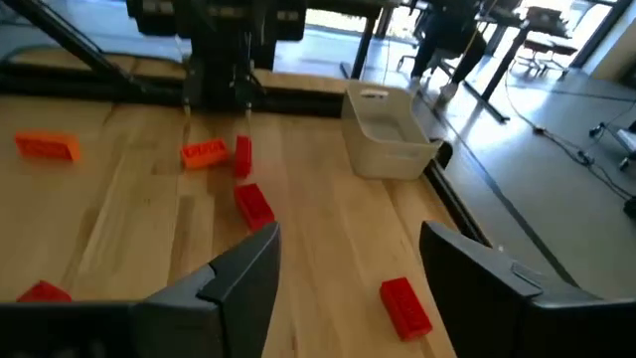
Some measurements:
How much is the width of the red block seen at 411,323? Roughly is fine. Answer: approx. 4 cm
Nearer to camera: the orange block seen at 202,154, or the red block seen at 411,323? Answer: the red block
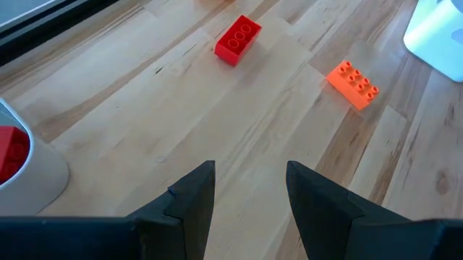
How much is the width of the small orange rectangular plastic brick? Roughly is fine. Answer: approx. 4 cm
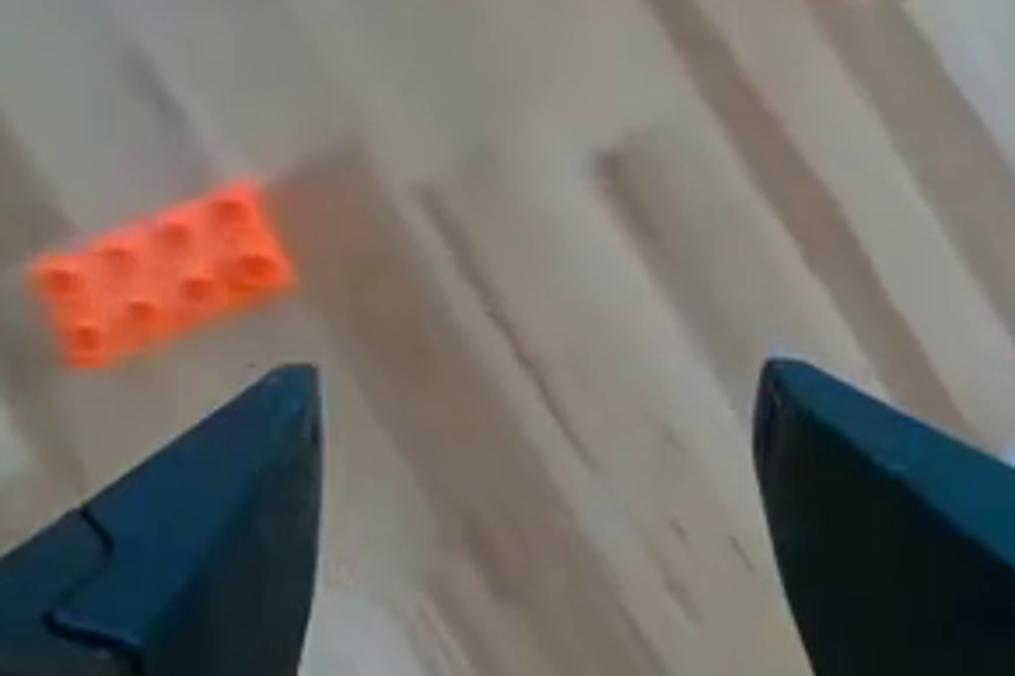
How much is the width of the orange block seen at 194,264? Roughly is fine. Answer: approx. 3 cm
